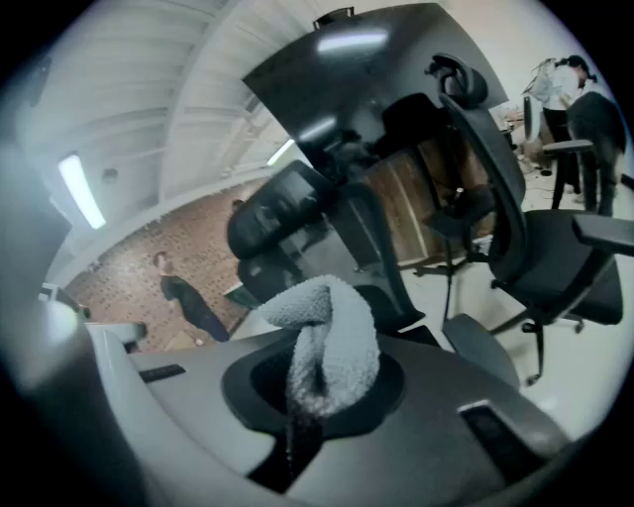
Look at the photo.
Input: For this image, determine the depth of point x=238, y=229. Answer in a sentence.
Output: Point x=238, y=229 appears at a camera distance of 1.3 feet.
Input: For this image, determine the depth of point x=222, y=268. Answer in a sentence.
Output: Point x=222, y=268 appears at a camera distance of 8.0 feet.
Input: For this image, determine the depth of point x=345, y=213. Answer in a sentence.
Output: Point x=345, y=213 appears at a camera distance of 1.2 feet.
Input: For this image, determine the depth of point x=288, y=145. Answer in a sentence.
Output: Point x=288, y=145 appears at a camera distance of 11.5 feet.
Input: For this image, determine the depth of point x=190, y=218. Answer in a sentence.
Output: Point x=190, y=218 appears at a camera distance of 7.3 feet.
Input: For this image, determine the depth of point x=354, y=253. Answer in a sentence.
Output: Point x=354, y=253 appears at a camera distance of 1.3 feet.
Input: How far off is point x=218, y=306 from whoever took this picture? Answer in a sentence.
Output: From where the picture was taken, point x=218, y=306 is about 7.2 feet away.
